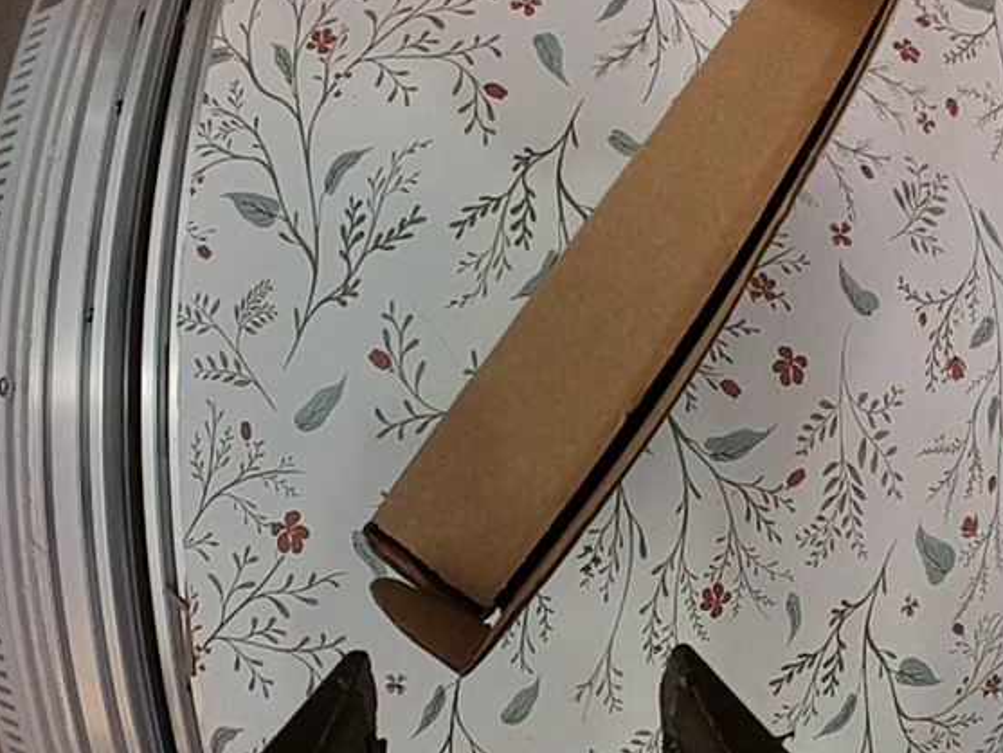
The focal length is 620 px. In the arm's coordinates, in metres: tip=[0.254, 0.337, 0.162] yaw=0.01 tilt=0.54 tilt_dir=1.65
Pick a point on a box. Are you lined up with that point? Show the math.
Box: at (652, 276)
Where the gripper would land: (532, 531)
Offset right in the image ≈ 0.029 m
Offset up in the image ≈ 0.072 m
Image right, in the arm's axes = (cos(yaw), sin(yaw)) = (cos(0.01), sin(0.01)) = (1.000, 0.010)
Image up, in the arm's axes = (-sin(yaw), cos(yaw)) = (-0.010, 1.000)
Move = offset right * image right + offset up * image up = 0.029 * (1.000, 0.010) + 0.072 * (-0.010, 1.000) = (0.028, 0.072) m
New position = tip + move = (0.254, 0.337) + (0.028, 0.072) = (0.282, 0.409) m
Distance to move = sqrt(0.028^2 + 0.072^2) = 0.077 m
Lined up (within 0.02 m)? 0.077 >= 0.02, so no
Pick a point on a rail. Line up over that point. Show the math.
Rail: at (76, 386)
Where the gripper would land: (532, 531)
Offset right in the image ≈ -0.230 m
Offset up in the image ≈ 0.063 m
Image right, in the arm's axes = (cos(yaw), sin(yaw)) = (cos(0.01), sin(0.01)) = (1.000, 0.010)
Image up, in the arm's axes = (-sin(yaw), cos(yaw)) = (-0.010, 1.000)
Move = offset right * image right + offset up * image up = -0.230 * (1.000, 0.010) + 0.063 * (-0.010, 1.000) = (-0.231, 0.061) m
New position = tip + move = (0.254, 0.337) + (-0.231, 0.061) = (0.023, 0.398) m
Distance to move = sqrt((-0.231)^2 + 0.061^2) = 0.239 m
Lined up already (within 0.02 m)? 0.239 >= 0.02, so no
